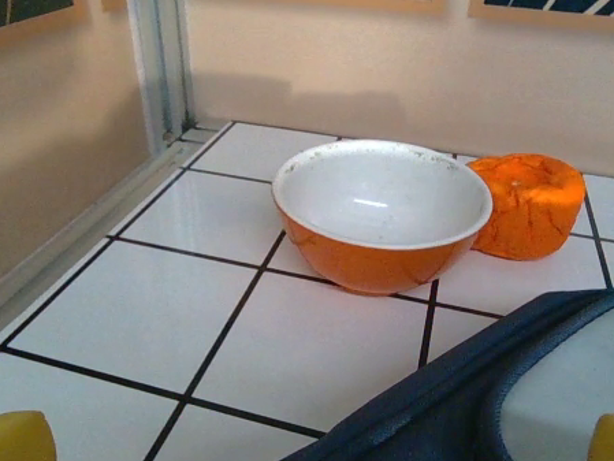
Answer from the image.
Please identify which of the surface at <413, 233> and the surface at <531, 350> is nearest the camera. surface at <531, 350>
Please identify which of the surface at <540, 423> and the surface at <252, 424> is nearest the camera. surface at <540, 423>
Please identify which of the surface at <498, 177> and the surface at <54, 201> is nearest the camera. surface at <498, 177>
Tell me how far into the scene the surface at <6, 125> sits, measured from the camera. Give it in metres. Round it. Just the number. 0.35
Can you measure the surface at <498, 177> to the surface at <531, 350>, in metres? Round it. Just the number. 0.16
